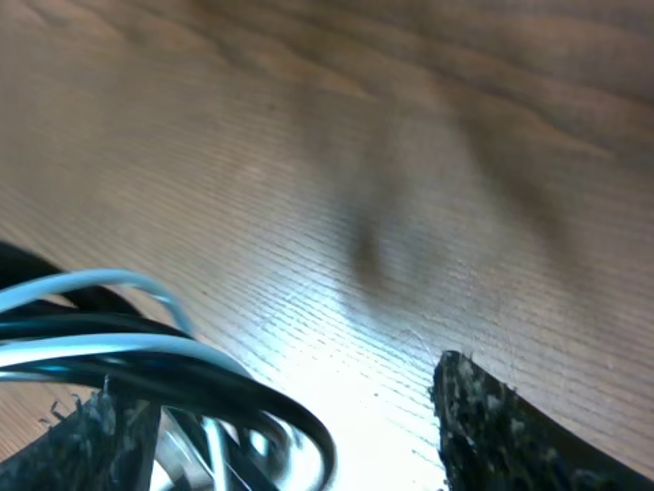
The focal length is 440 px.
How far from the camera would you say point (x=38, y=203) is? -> about 31.9 centimetres
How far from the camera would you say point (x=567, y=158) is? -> about 19.7 centimetres
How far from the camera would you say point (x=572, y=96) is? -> about 19.5 centimetres
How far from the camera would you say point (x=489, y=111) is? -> about 20.7 centimetres
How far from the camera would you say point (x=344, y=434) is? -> about 23.7 centimetres
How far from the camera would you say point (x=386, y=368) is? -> about 22.8 centimetres
